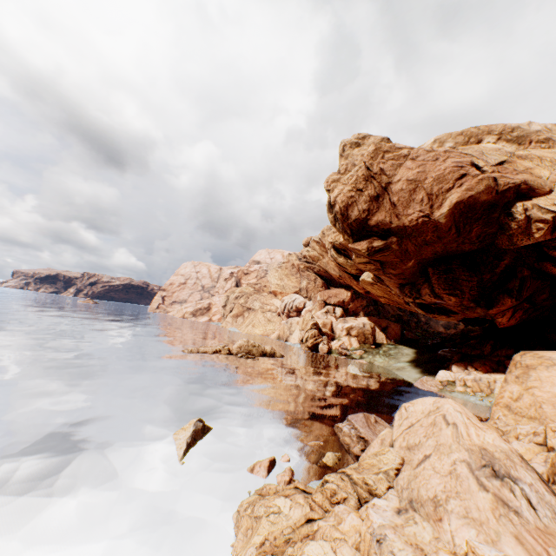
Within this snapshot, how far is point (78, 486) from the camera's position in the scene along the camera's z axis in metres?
11.3

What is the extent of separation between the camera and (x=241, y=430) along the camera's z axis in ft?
60.2

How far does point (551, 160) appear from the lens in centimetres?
3253

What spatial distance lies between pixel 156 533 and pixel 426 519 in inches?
346

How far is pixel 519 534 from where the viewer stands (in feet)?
18.2

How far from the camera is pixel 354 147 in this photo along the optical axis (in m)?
49.4

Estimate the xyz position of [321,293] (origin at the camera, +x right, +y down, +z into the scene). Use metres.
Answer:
(11.86, 4.19, 76.69)

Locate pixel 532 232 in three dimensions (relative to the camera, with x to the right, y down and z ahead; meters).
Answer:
(28.35, -5.09, 31.02)

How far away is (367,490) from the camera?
796 cm

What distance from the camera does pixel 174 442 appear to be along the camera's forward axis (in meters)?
15.6

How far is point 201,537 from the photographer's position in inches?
380

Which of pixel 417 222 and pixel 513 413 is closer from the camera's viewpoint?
pixel 513 413

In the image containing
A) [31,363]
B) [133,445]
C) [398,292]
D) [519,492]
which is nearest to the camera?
[519,492]

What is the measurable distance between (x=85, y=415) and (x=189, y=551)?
12.5m

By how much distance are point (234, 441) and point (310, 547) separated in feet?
35.8

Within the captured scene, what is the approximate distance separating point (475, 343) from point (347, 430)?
121ft

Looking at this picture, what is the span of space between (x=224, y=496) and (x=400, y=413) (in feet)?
27.2

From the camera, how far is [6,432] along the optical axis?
14.5 metres

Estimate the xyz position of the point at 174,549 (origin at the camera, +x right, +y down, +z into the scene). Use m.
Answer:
(-3.39, 8.86, 9.07)

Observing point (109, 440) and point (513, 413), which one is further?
point (109, 440)

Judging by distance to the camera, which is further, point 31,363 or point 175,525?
point 31,363

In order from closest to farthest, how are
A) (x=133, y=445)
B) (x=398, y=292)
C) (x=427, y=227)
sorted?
(x=133, y=445) < (x=427, y=227) < (x=398, y=292)

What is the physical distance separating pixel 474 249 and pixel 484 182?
9.87 m
